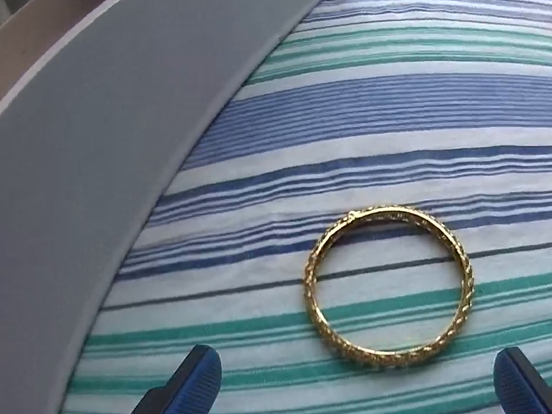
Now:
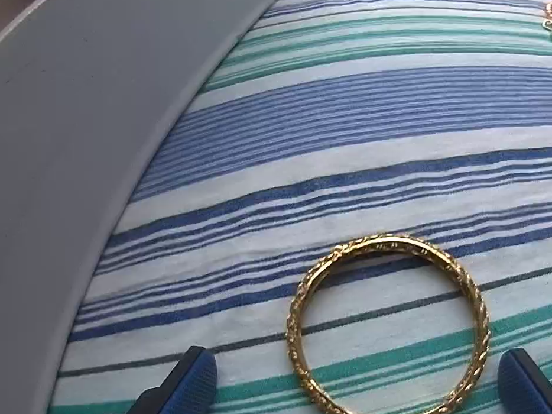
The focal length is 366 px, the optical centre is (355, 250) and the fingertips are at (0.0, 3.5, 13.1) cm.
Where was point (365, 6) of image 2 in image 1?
[394, 16]
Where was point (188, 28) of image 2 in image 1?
[236, 29]
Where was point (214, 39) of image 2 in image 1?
[257, 40]
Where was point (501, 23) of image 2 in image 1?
[517, 36]
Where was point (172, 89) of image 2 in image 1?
[217, 82]
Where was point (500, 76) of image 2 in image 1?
[509, 83]
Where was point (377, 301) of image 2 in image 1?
[381, 258]
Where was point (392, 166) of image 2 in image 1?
[404, 153]
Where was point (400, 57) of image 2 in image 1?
[420, 63]
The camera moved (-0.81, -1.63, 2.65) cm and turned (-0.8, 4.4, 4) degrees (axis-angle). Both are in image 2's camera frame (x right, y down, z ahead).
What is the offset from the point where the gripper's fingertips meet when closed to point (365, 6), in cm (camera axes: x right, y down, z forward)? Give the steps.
In image 1: (394, 16)
Lens distortion: too large to triangulate
Depth ≈ 21.6 cm
Right of the camera ≈ 0.7 cm
Down from the camera ≈ -17.2 cm
Offset = (right, down, depth) - fingertips = (0.7, -17.2, 21.6) - (0.0, 3.5, 13.1) = (0.7, -20.7, 8.5) cm
If I closed now, would that point be between the fingertips? no
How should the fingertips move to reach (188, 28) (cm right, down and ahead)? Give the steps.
In image 1: (236, 29)
Lens distortion: too large to triangulate
Depth ≈ 14.7 cm
Right of the camera ≈ -8.5 cm
Down from the camera ≈ -11.3 cm
Offset = (right, down, depth) - fingertips = (-8.5, -11.3, 14.7) - (0.0, 3.5, 13.1) = (-8.5, -14.8, 1.6) cm
If I closed now, would that point be between the fingertips? no
